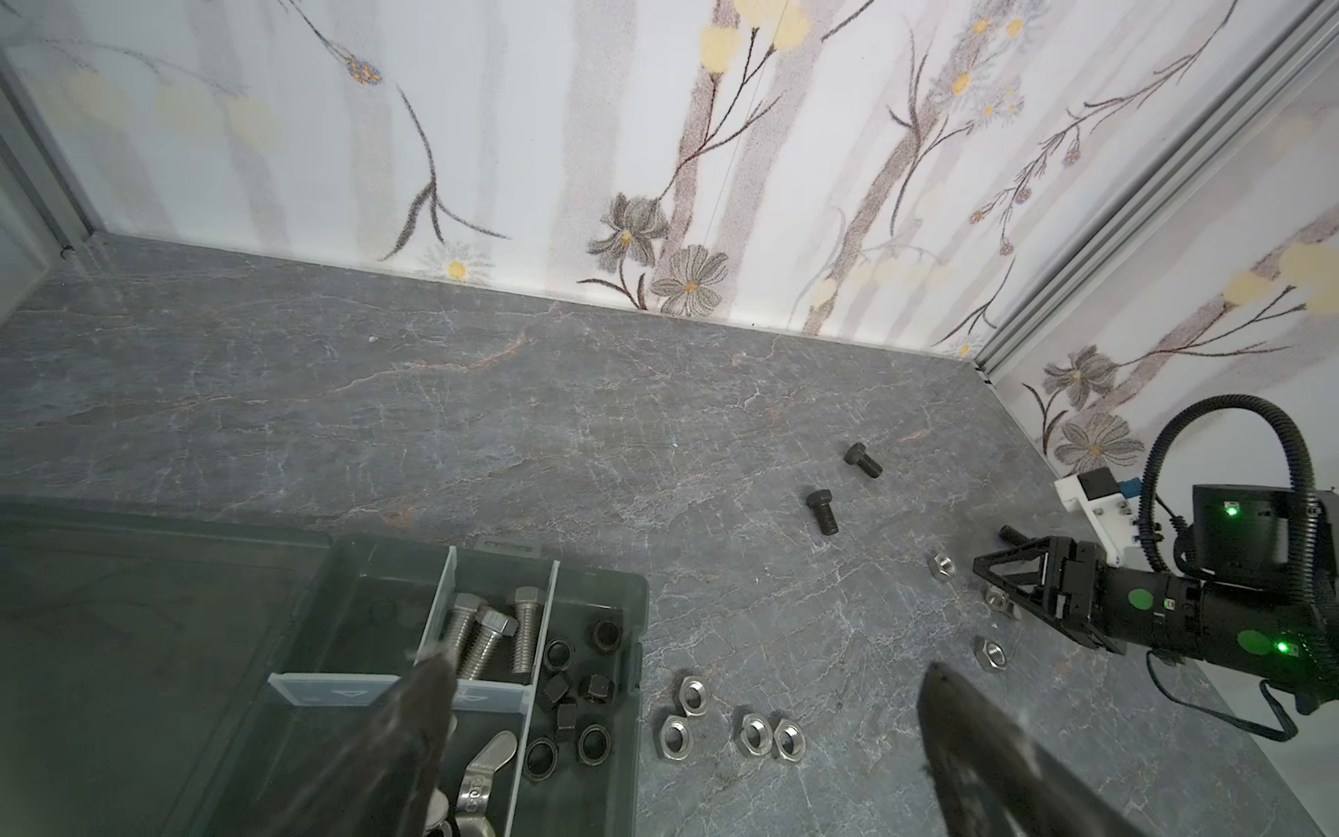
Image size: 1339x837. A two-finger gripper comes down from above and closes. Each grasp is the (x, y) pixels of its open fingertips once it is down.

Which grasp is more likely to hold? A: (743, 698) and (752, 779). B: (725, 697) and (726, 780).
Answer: A

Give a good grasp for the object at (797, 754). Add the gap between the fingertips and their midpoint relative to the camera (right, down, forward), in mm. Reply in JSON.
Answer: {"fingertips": [[766, 703], [769, 781]], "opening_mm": 45, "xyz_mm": [59, 220, 336]}

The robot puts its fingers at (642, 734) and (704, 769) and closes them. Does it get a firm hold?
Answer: No

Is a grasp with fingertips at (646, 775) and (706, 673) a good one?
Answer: No

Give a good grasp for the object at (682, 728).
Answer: [[674, 659], [684, 790]]

